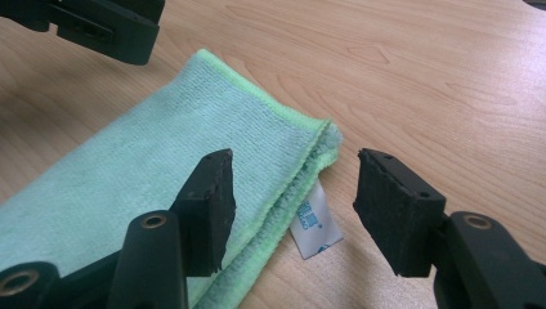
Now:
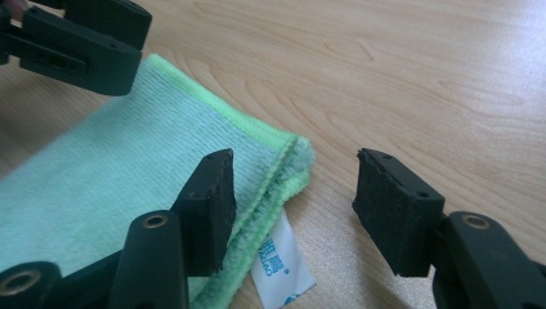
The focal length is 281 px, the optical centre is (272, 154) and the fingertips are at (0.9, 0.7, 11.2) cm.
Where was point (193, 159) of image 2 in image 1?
[240, 136]
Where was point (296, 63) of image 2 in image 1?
[322, 63]
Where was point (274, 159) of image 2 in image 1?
[310, 138]
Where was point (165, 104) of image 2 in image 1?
[212, 92]
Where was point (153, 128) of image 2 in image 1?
[202, 111]
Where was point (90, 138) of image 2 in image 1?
[147, 118]
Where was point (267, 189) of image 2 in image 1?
[305, 161]
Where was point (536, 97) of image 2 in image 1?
[527, 99]
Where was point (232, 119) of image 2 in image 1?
[271, 105]
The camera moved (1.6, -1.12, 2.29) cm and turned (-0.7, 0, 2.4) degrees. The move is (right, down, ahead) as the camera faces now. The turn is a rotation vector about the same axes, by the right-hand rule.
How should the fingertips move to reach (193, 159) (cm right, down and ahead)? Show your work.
In image 1: (240, 136)
Lens distortion: small
Corrected for the turn = (240, 136) rotated by (0.7, 0, -2.4) degrees = (239, 134)
Shift in x = 239 - 193 = 46 px
Pixels from centre = 239 - 272 = -33 px
Depth = (focal length × move right - pixels from centre × move ahead) / shift = (281 × 1.6 - (-33) × 2.29) / 46 = (449.6 - (-75.57)) / 46 = 525.17 / 46 = 11.4 cm
Right of the camera = (x - centre x) × depth / focal length = (193 - 272) × 11.4 / 281 = -3.2 cm
Down from the camera = (y - centre y) × depth / focal length = (159 - 154) × 11.4 / 281 = 0.2 cm
Offset = (right, down, depth) - fingertips = (-3.2, 0.2, 11.4) - (0.9, 0.7, 11.2) = (-4.1, -0.5, 0.2) cm
Would closing now pinch that exact spot? maybe
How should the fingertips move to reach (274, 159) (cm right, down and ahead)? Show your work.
In image 1: (310, 138)
Lens distortion: small
Corrected for the turn = (310, 138) rotated by (0.7, 0, -2.4) degrees = (309, 133)
Shift in x = 309 - 274 = 35 px
Pixels from centre = 309 - 272 = 37 px
Depth = (focal length × move right - pixels from centre × move ahead) / shift = (281 × 1.6 - 37 × 2.29) / 35 = (449.6 - 84.73) / 35 = 364.87 / 35 = 10.4 cm
Right of the camera = (x - centre x) × depth / focal length = (274 - 272) × 10.4 / 281 = 0.1 cm
Down from the camera = (y - centre y) × depth / focal length = (159 - 154) × 10.4 / 281 = 0.2 cm
Offset = (right, down, depth) - fingertips = (0.1, 0.2, 10.4) - (0.9, 0.7, 11.2) = (-0.8, -0.5, -0.8) cm
Would closing now pinch that exact spot? yes
